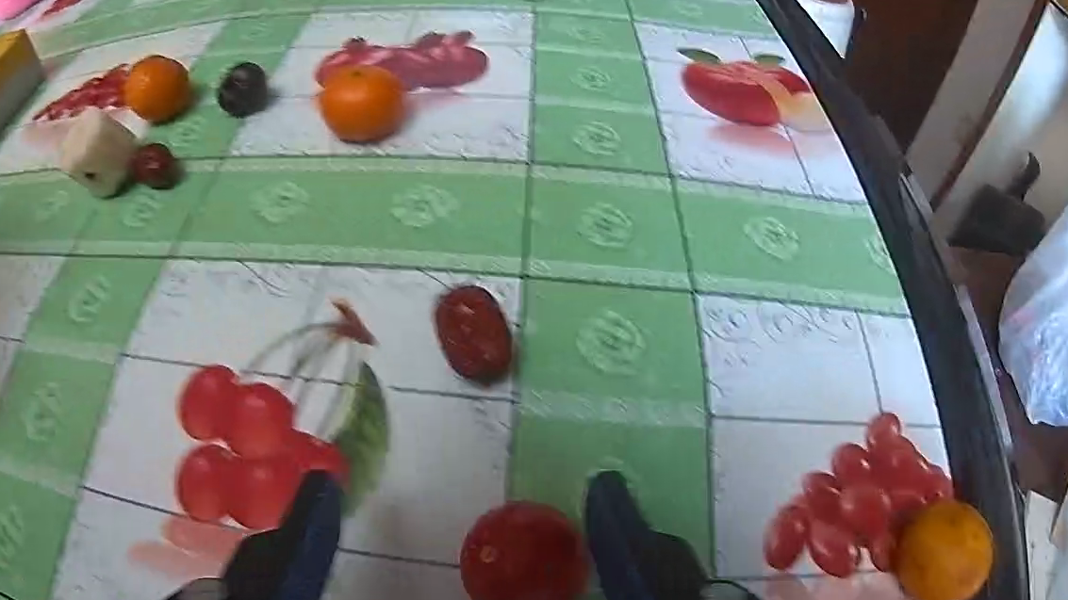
**Width of the red date at pixel <473, 332> please. (Unit: centimetres)**
2.1

**What depth would a depth sensor at the camera report for the red date at pixel <473, 332>? (Unit: centimetres)**
16.0

**Please estimate the real-world length of the red date at pixel <473, 332>, taking its longest visible dimension. (Unit: centimetres)**
3.1

**How far is the red tomato at pixel <523, 559> from where the picture was taken? (Unit: centimetres)**
11.8

